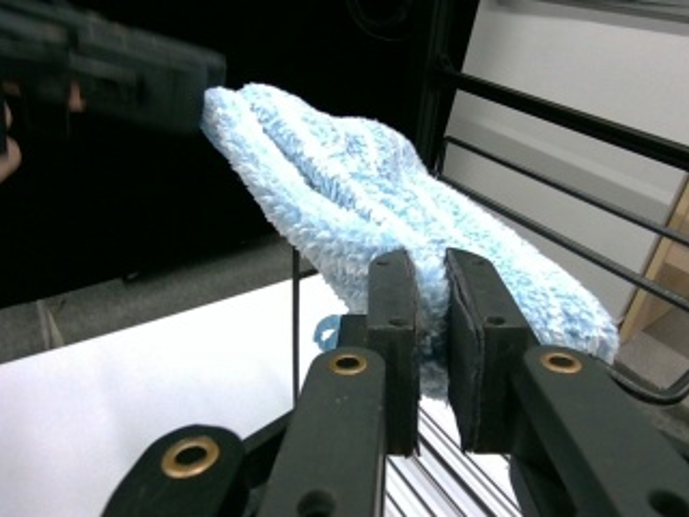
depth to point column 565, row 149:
1.38 meters
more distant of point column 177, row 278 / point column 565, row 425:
point column 177, row 278
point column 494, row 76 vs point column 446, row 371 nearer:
point column 446, row 371
